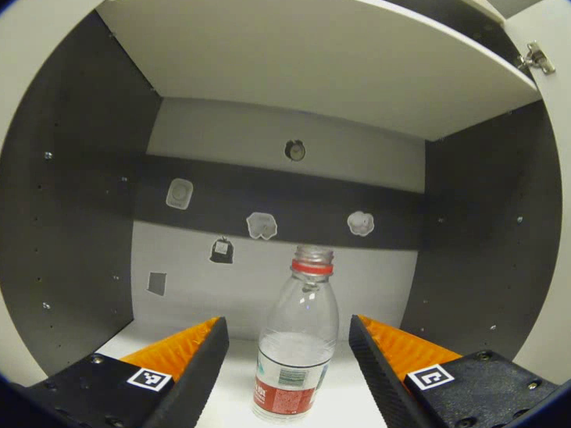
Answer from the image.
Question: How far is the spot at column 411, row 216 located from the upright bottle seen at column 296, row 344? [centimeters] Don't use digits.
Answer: thirty-four centimetres

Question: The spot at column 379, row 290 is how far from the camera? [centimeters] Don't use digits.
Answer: forty-one centimetres

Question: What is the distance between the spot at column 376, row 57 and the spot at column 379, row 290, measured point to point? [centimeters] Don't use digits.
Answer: forty-one centimetres

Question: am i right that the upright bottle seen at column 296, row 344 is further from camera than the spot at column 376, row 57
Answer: no

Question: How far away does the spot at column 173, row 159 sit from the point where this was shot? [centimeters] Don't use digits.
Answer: thirty-six centimetres

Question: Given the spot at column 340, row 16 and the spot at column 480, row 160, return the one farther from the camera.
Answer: the spot at column 480, row 160

